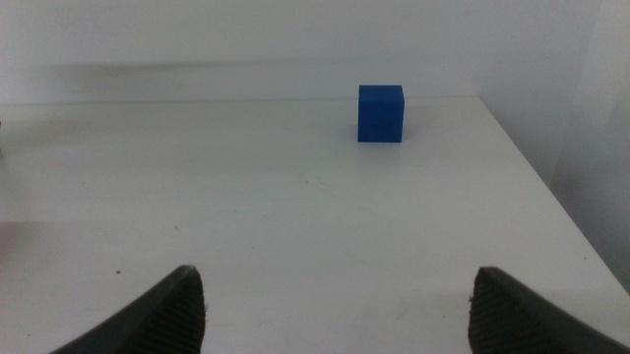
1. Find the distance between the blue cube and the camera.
About 0.498 meters
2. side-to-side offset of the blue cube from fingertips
Right 0.068 meters
